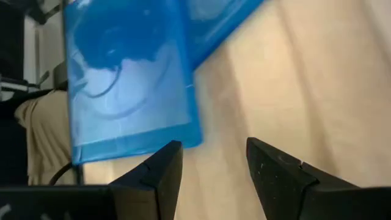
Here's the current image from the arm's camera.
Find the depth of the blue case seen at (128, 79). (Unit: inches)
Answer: 7 in
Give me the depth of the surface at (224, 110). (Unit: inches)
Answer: 6 in
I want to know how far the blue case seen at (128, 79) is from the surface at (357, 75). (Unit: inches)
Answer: 6 in
